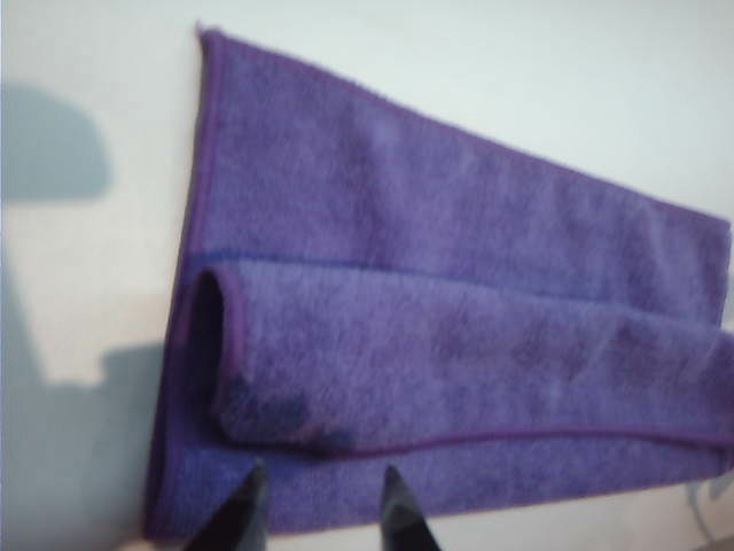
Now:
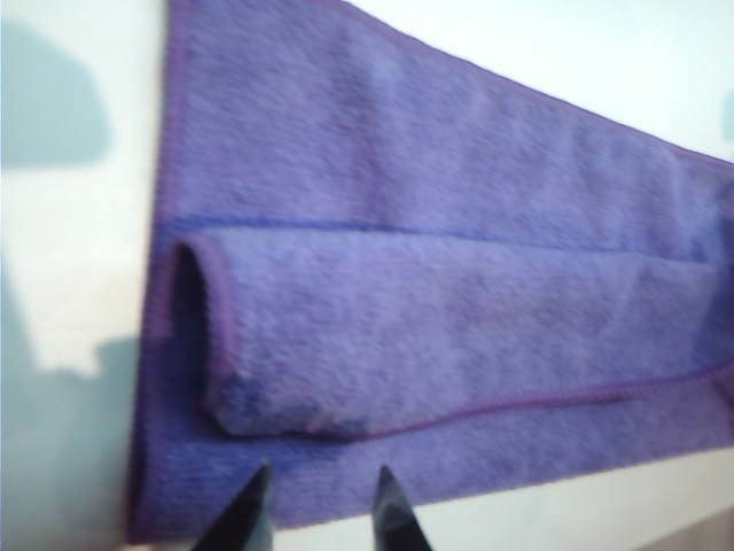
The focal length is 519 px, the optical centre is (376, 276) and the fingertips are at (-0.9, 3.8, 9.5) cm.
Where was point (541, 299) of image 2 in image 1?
[521, 341]
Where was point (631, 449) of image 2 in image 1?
[614, 477]
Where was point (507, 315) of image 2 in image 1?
[488, 353]
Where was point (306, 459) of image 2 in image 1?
[306, 470]
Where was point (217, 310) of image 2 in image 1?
[229, 320]
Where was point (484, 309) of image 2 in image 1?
[467, 345]
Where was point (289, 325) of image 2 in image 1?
[291, 339]
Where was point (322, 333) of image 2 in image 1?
[319, 350]
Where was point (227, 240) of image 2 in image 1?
[242, 267]
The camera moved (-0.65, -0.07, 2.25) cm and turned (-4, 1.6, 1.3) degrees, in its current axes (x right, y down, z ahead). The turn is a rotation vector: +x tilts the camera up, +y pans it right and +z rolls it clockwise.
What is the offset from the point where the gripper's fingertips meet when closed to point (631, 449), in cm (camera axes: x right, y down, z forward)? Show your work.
Match in image 1: (614, 477)
Lens distortion: small
With the camera's turn undone = (614, 477) rotated by (4, -1.6, -1.3) degrees = (595, 429)
Disparity in x = 595 − 631 = -36 px
Pixels from centre = 595 − 376 = 219 px
Depth = (focal length × move right − pixels from centre × move ahead) / disparity = (519 × (-0.65) − 219 × 2.25) / (-36) = (-337.35 − 492.75) / (-36) = -830.1 / (-36) = 23.1 cm
Right of the camera ≈ 11.2 cm
Down from the camera ≈ 7.6 cm
Offset = (right, down, depth) − fingertips = (11.2, 7.6, 23.1) − (-0.9, 3.8, 9.5) = (12.1, 3.8, 13.6) cm
Would closing now pinch that exact spot? no
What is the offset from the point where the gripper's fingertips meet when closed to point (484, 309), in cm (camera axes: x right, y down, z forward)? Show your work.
Match in image 1: (467, 345)
Lens distortion: small
With the camera's turn undone = (467, 345) rotated by (4, -1.6, -1.3) degrees = (453, 306)
Disparity in x = 453 − 484 = -31 px
Pixels from centre = 453 − 376 = 77 px
Depth = (focal length × move right − pixels from centre × move ahead) / disparity = (519 × (-0.65) − 77 × 2.25) / (-31) = (-337.35 − 173.25) / (-31) = -510.6 / (-31) = 16.5 cm
Right of the camera = (x − centre x) × depth / focal length = (484 − 376) × 16.5 / 519 = 3.4 cm
Down from the camera = (y − centre y) × depth / focal length = (309 − 276) × 16.5 / 519 = 1.0 cm
Offset = (right, down, depth) − fingertips = (3.4, 1.0, 16.5) − (-0.9, 3.8, 9.5) = (4.3, -2.8, 7.0) cm
Would closing now pinch that exact spot? no
